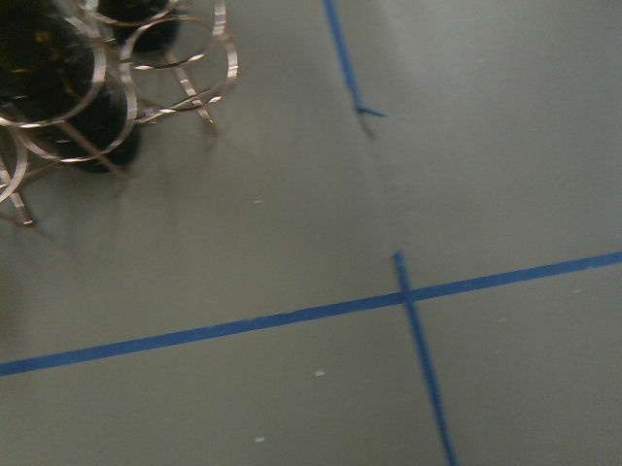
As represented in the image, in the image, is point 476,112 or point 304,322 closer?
point 304,322

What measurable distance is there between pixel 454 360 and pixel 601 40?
0.34 meters

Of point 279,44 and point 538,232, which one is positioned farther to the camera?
point 279,44

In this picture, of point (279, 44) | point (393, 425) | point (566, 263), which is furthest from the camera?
point (279, 44)

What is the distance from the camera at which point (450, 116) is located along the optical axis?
415mm

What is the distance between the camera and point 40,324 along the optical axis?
0.37 m

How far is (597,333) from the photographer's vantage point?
38.2cm

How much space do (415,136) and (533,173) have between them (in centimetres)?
11.1

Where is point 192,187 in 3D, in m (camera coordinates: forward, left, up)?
(0.398, 0.104, 0.042)

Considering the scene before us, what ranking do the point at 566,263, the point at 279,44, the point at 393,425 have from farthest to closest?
1. the point at 279,44
2. the point at 566,263
3. the point at 393,425

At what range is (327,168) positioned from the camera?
1.325ft

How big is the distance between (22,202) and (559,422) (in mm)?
489

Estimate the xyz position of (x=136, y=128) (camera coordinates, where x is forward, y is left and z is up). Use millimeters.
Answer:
(407, 157, 97)

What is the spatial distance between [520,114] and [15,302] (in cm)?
47.4

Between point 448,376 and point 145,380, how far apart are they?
248mm

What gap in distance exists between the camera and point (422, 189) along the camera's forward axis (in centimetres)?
40.2

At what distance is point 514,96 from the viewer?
0.42m

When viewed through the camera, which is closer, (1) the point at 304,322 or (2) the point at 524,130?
(1) the point at 304,322

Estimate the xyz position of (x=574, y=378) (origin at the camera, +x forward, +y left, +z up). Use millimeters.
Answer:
(375, -219, -119)

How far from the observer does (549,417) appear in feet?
1.21

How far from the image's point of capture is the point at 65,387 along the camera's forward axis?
365 millimetres

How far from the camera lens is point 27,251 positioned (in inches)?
15.12

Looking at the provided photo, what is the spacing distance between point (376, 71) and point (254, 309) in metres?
0.24
